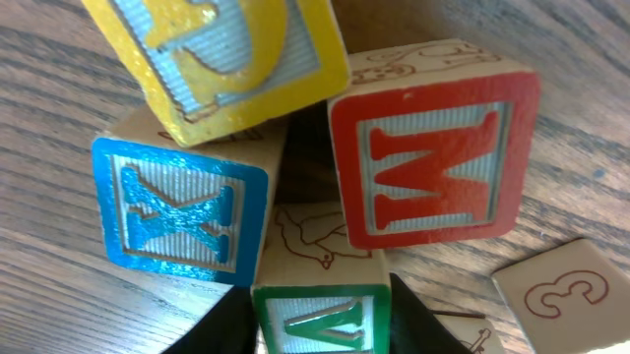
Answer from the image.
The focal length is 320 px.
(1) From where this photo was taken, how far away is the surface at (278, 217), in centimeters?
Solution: 8.8 centimeters
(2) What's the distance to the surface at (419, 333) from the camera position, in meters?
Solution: 0.061 meters
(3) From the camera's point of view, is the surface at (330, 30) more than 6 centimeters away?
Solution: no
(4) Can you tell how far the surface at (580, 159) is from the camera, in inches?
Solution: 3.3 inches
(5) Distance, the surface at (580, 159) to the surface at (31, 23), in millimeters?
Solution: 138 millimeters
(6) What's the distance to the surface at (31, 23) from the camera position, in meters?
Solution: 0.071 meters
